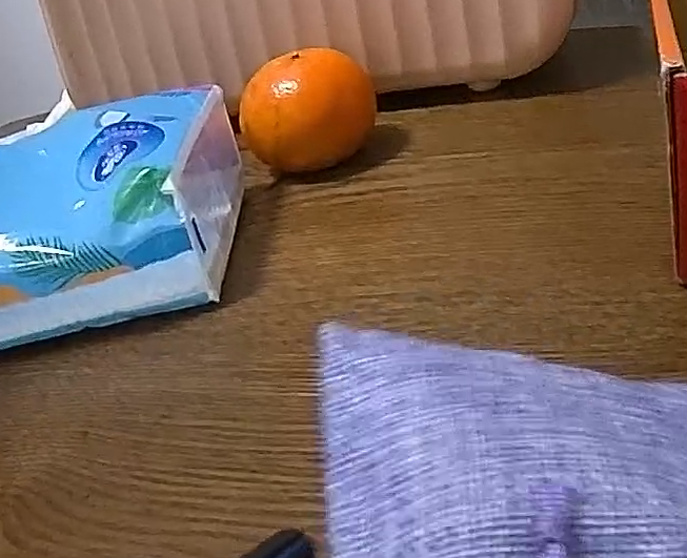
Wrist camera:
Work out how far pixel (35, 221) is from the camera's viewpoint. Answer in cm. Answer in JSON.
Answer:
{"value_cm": 27.1}
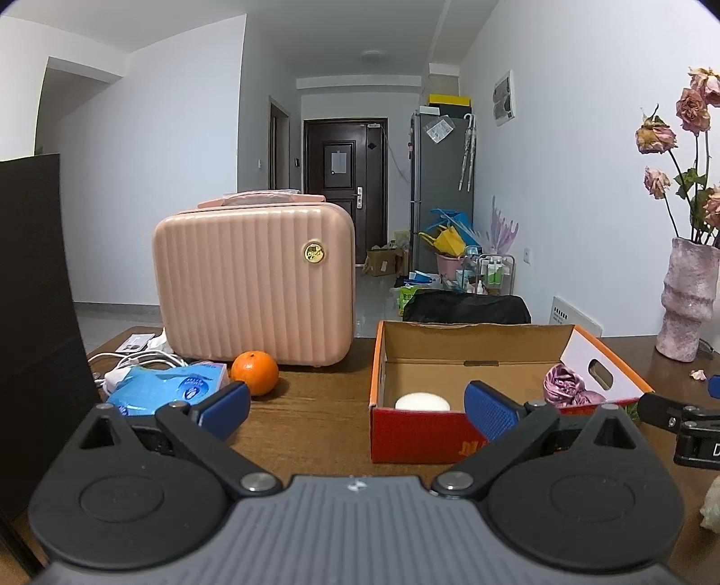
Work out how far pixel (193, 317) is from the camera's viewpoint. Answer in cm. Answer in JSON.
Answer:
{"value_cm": 45.9}
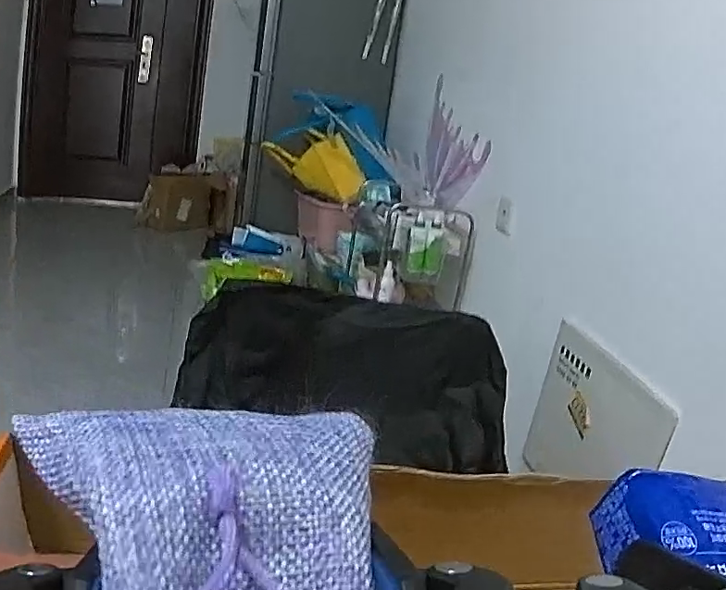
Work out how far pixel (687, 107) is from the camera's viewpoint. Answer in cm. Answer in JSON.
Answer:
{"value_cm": 106.2}
